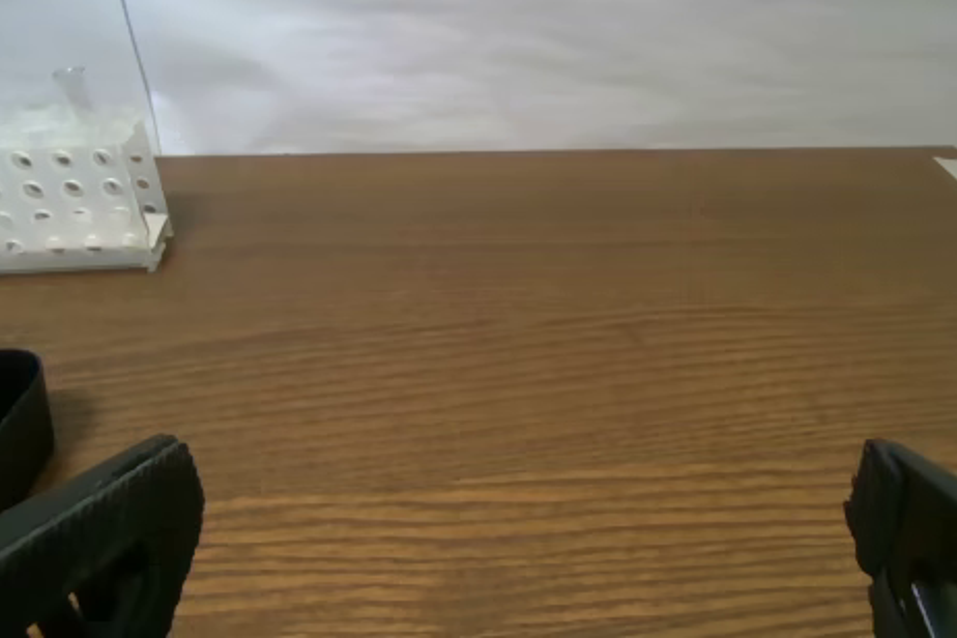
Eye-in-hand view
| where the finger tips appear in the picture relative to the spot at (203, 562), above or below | above |
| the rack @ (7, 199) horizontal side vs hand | left |
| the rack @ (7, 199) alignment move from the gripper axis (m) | left 0.314 and down 0.079 |
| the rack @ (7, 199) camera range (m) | 0.401 |
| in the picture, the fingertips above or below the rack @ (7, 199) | below |
